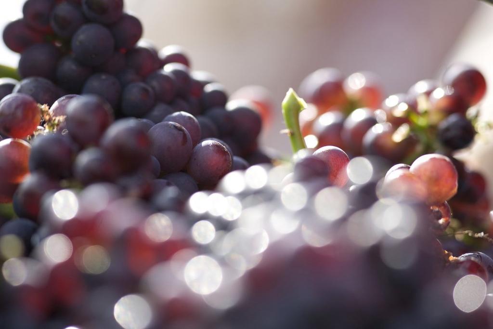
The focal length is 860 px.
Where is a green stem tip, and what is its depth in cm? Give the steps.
Pixel: (293, 119)
Endpoints: (290, 87), (296, 151)
Size in pixels = sqrt((296 - 290)^2 + (151 - 87)^2) = 64 px
Actual size: about 2.2 cm
Depth = focal length * actual size / size in pixels = 860 * 2.2 / 64 = 29.6 cm
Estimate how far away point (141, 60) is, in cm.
30.8
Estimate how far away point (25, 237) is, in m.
0.220
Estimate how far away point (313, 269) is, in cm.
19.3
